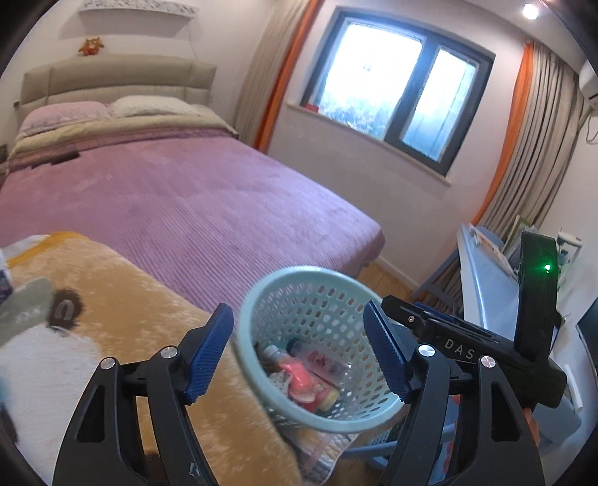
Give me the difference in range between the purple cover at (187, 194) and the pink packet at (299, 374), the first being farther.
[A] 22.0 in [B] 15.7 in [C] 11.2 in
B
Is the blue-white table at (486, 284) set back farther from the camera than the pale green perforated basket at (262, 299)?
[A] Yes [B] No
A
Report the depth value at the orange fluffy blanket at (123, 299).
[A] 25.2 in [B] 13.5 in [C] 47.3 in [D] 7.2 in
D
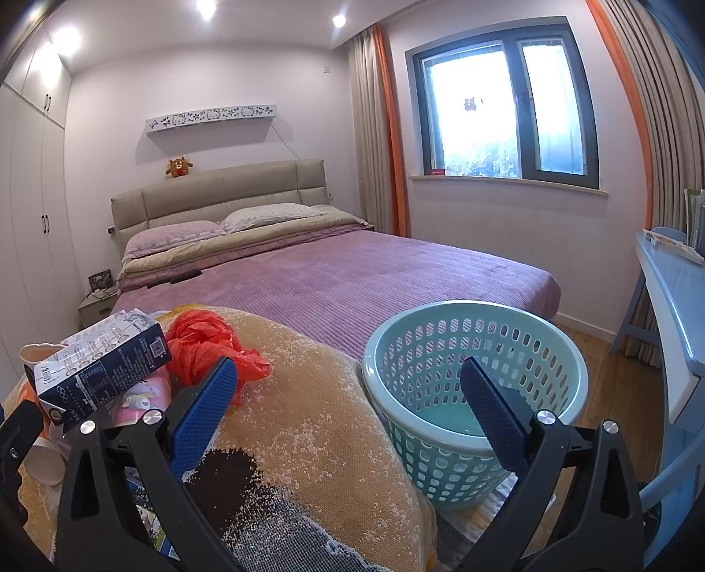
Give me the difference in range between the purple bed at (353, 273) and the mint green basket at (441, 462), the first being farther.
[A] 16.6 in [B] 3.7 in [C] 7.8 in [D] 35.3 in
D
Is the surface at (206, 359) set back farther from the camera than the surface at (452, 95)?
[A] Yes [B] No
B
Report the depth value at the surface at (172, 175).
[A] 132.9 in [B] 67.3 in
B
